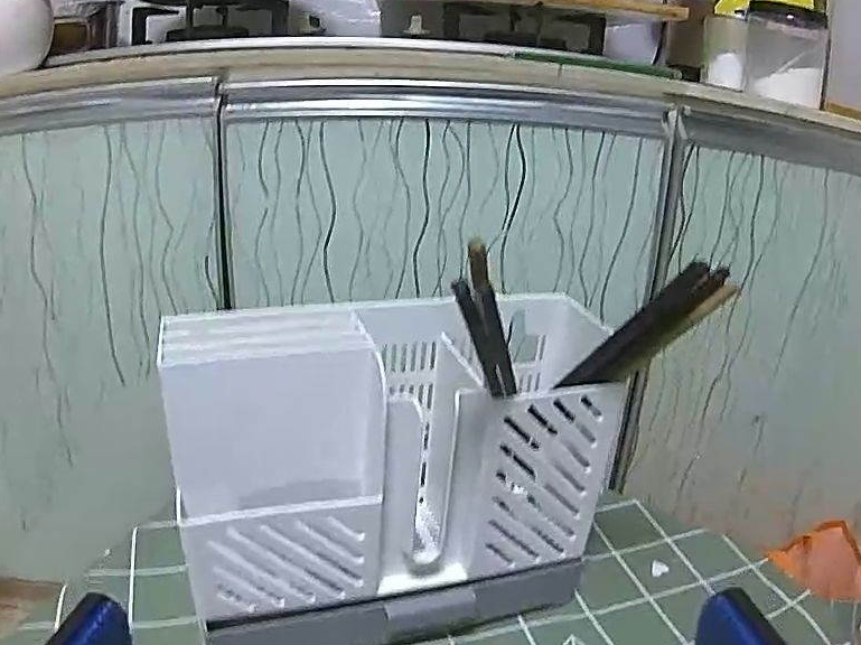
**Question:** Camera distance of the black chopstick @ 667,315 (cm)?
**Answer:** approx. 31.7 cm

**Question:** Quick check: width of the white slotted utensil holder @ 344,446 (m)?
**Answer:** approx. 0.166 m

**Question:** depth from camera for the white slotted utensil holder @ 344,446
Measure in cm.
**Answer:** approx. 34.3 cm

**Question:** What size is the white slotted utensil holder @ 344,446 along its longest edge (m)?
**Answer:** approx. 0.240 m

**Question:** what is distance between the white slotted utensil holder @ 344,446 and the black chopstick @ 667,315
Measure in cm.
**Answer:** approx. 17.3 cm

